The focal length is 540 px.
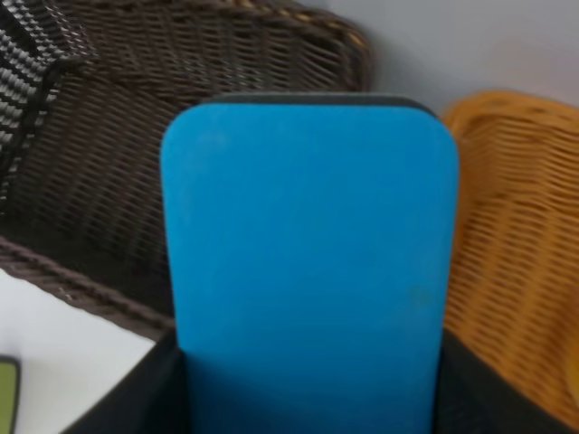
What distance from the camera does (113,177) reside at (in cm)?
40.9

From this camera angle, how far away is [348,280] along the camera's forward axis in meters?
0.09

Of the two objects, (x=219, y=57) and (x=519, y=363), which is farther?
(x=219, y=57)

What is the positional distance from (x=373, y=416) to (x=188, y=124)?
63 millimetres

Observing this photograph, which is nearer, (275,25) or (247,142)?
(247,142)

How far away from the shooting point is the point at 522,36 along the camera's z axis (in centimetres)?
28.6

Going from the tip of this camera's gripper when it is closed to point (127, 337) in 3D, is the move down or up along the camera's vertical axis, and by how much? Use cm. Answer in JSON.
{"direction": "down", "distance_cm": 5.0}

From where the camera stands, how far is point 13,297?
0.40 meters

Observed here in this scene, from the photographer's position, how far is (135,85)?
0.42m

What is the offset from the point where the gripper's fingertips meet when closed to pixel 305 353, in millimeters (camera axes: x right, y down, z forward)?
(-2, -7, -20)

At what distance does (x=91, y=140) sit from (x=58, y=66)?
6.9 cm

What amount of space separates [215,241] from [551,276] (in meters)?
0.29

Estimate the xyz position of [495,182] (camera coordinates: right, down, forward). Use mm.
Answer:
(128, -24, 340)

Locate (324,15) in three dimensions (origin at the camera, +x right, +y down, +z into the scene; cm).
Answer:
(2.1, -11.8, 31.7)

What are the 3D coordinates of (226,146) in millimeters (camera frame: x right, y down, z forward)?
(-10, -12, 87)

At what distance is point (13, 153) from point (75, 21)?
113mm

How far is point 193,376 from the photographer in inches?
4.05

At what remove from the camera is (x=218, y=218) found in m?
0.09

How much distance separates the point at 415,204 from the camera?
89mm

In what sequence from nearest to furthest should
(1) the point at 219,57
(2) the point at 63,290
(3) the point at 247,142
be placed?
(3) the point at 247,142, (2) the point at 63,290, (1) the point at 219,57

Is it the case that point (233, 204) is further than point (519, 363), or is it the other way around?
point (519, 363)

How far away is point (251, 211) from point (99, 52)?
36.9 centimetres

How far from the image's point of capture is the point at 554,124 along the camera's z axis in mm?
291

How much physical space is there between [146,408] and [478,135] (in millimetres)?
258

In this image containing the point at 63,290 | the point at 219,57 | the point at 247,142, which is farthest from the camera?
the point at 219,57

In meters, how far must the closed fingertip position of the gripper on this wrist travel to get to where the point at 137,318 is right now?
0.19

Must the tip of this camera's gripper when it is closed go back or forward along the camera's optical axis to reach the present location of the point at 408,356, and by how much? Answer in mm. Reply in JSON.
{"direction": "back", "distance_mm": 21}
